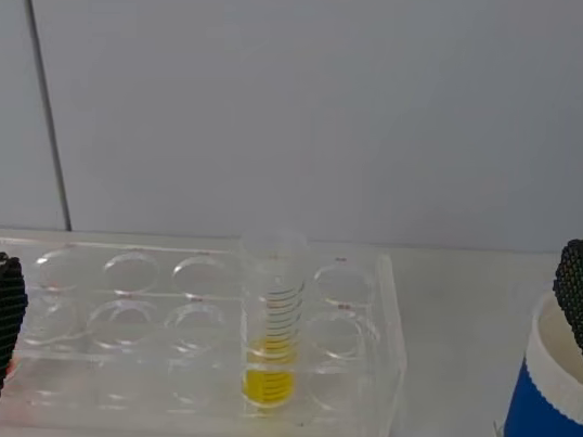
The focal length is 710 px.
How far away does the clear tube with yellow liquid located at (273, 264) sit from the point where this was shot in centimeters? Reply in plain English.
Measured from the camera, the clear tube with yellow liquid located at (273, 264) is 30.5 centimeters away.
